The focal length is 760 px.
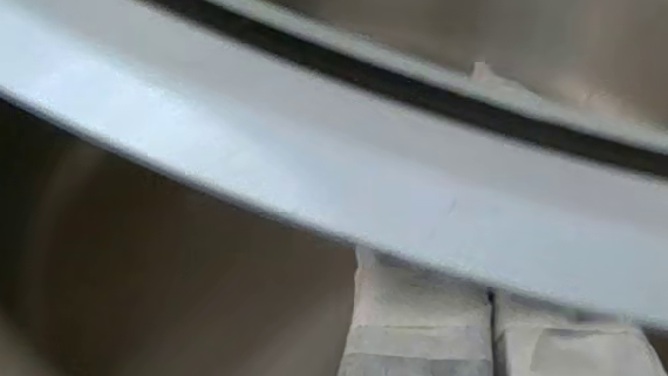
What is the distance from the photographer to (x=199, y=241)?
12.77 inches

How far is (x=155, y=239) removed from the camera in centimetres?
31.8

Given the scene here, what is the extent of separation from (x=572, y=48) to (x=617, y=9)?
0.030 m

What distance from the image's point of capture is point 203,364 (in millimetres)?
287

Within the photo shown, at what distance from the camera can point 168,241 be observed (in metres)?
0.321

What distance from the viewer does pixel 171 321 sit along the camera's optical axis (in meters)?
0.297

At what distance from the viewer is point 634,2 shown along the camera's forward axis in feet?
1.121

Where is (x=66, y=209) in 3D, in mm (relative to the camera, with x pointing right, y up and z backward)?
(-101, -7, -296)

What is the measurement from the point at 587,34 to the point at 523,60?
1.39 inches

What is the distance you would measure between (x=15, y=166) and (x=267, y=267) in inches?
4.06

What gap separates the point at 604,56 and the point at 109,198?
0.786 ft

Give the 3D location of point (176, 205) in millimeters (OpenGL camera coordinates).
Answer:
(-67, -7, -332)

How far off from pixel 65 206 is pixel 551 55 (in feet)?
0.781

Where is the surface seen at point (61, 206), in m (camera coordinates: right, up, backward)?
(-0.103, -0.006, -0.295)

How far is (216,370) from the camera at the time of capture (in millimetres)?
286

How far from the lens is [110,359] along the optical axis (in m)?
0.281

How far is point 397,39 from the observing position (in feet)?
1.230

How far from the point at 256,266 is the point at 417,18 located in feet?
0.506
